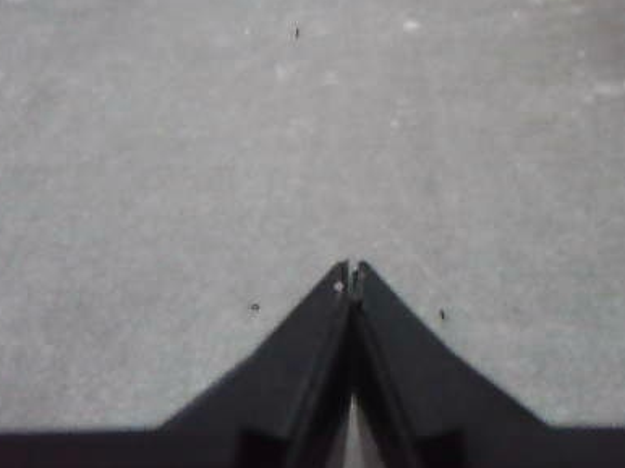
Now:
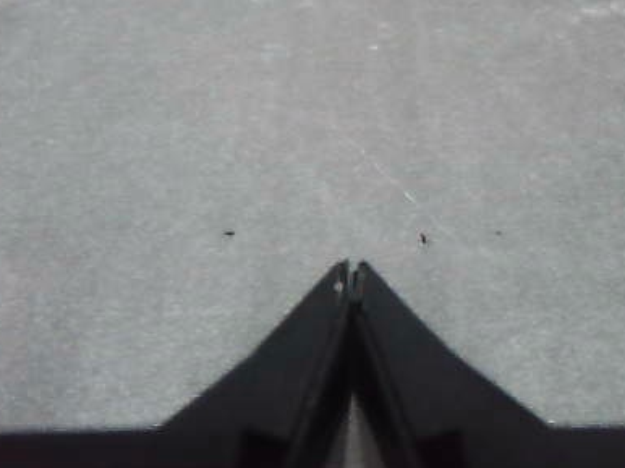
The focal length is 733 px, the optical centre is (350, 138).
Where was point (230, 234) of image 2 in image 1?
[256, 308]
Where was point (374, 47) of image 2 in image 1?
[394, 124]
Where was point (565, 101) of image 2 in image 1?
[580, 178]
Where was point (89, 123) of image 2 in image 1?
[122, 197]
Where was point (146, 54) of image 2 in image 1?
[177, 129]
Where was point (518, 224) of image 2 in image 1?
[535, 301]
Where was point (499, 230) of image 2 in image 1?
[516, 307]
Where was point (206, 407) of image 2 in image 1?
on the gripper
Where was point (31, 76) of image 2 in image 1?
[68, 151]
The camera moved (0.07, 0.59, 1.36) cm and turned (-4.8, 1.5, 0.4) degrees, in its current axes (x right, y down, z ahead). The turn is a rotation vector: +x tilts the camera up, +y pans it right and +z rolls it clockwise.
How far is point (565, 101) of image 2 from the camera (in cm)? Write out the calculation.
Same point in image 1: (580, 178)
Lens distortion: small
Corrected for the turn = (580, 178) rotated by (4.8, -1.5, -0.4) degrees = (559, 115)
Shift in y = 115 - 101 = 14 px
Pixels from centre = 115 - 138 = -23 px
Depth = (focal length · move down - pixels from centre · move ahead) / shift = (733 · 0.59 - (-23) · 1.36) / 14 = (432.47 - (-31.28)) / 14 = 463.75 / 14 = 33.1 cm
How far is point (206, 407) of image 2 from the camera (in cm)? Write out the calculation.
Same point in image 1: it moves with the camera, so can't triangulate
Estimated depth ≈ 8.3 cm
